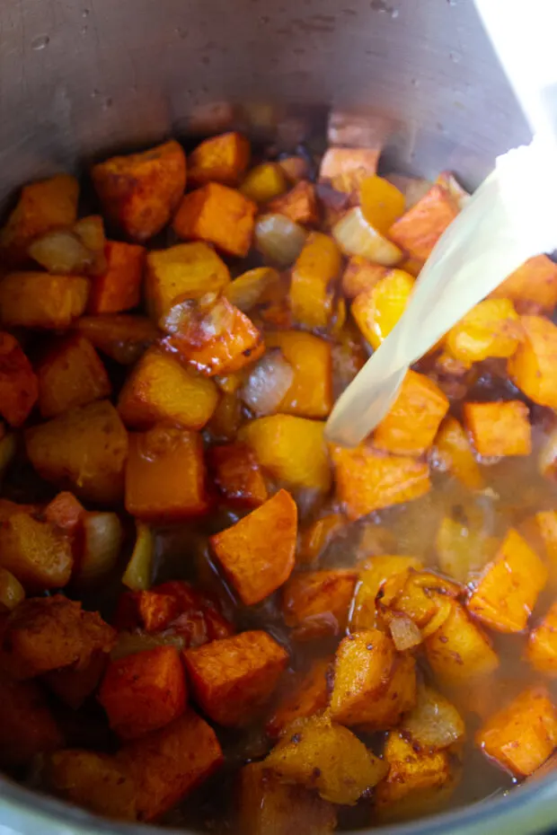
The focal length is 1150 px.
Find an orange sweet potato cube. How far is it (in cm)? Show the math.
Pixel: (260, 549)
Endpoints: (239, 595), (287, 491)
Span in the image = √((287 - 239)² + (595 - 491)²) = 115 px
Actual span ≈ 2.9 cm
Distance from the camera = focal length × actual span / span in the image = 1150 × 2.9 / 115 = 29.0 cm
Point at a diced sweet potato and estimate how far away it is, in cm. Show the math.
Pixel: (326, 760)
Endpoints: (278, 743), (379, 779)
Span in the image = √((379 - 278)² + (779 - 743)²) = 107 px
Actual span ≈ 2.4 cm
Distance from the camera = focal length × actual span / span in the image = 1150 × 2.4 / 107 = 25.8 cm
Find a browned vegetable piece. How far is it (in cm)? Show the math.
Pixel: (82, 452)
Endpoints: (28, 429), (123, 471)
Span in the image = √((123 - 28)² + (471 - 429)²) = 104 px
Actual span ≈ 2.6 cm
Distance from the camera = focal length × actual span / span in the image = 1150 × 2.6 / 104 = 28.8 cm
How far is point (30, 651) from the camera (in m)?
0.260
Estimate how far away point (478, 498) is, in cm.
31.0
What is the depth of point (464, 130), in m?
0.332
